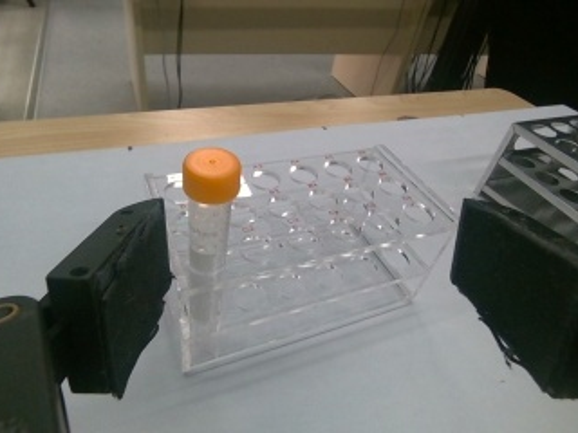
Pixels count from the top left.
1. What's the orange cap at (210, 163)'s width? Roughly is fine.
2cm
